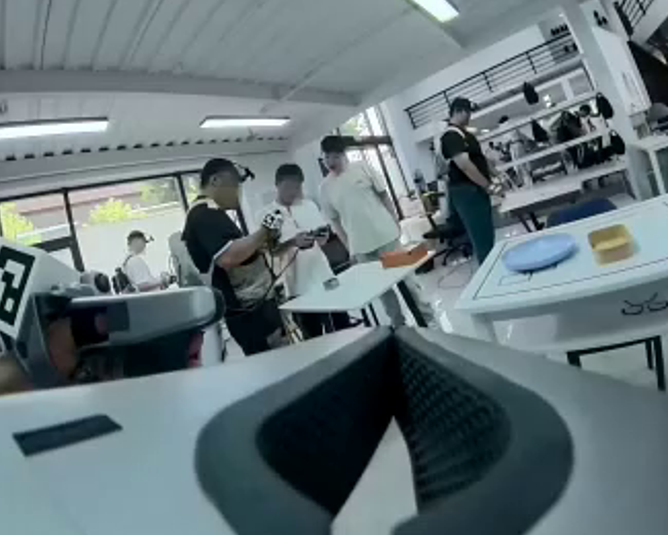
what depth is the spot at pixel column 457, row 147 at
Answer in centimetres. Estimated at 223.4 centimetres.
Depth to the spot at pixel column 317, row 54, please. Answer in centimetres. I'd say 283.6 centimetres.
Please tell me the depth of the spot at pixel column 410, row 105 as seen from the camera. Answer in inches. The camera is 193.9 inches from the spot at pixel column 410, row 105.
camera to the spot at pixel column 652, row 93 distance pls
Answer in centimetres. I'd estimate 296.6 centimetres.
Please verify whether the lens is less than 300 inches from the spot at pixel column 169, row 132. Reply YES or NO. YES
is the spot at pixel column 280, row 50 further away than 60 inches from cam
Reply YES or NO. YES
